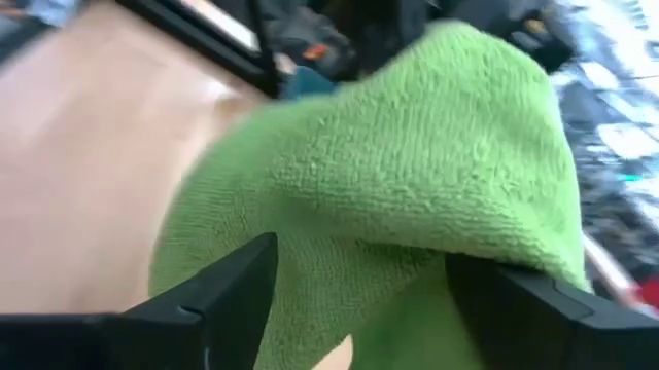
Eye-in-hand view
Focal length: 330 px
Distance of the spot at 614,89 from the lens?
[A] 223.6in [B] 347.0in [C] 538.4in [D] 144.1in
D
distance camera the spot at 358,151
[A] 6.1in [B] 3.6in [C] 2.1in [D] 1.2in
B
Could you check which is nearer to the camera, the cloth @ 412,185 or the spot at 611,87?
[A] the cloth @ 412,185 [B] the spot at 611,87
A
